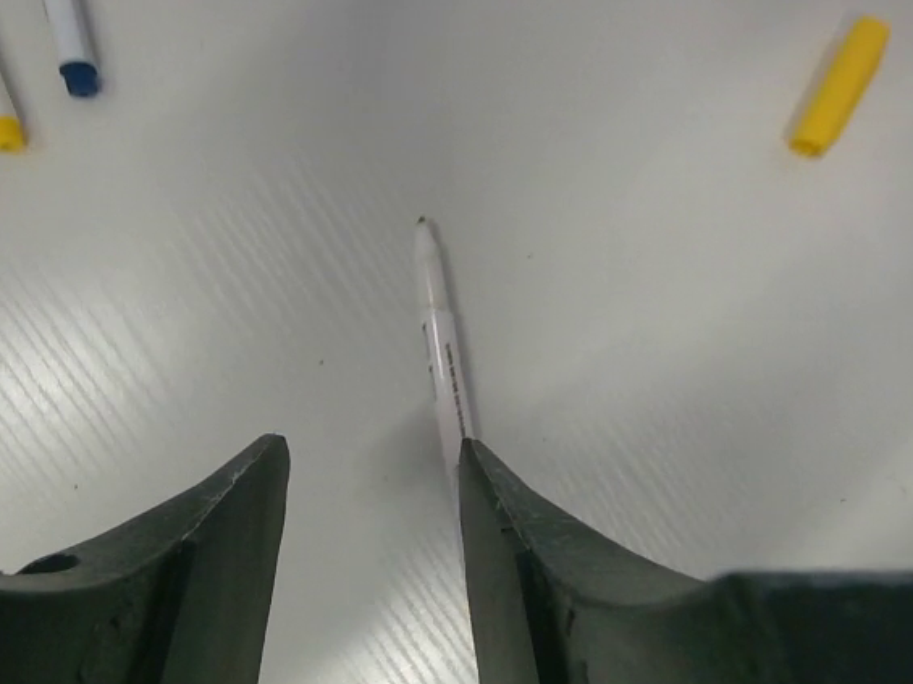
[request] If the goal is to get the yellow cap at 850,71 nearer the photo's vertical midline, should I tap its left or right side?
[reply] right
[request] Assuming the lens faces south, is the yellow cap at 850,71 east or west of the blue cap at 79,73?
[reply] west
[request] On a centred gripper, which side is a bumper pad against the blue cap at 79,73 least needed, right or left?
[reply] right
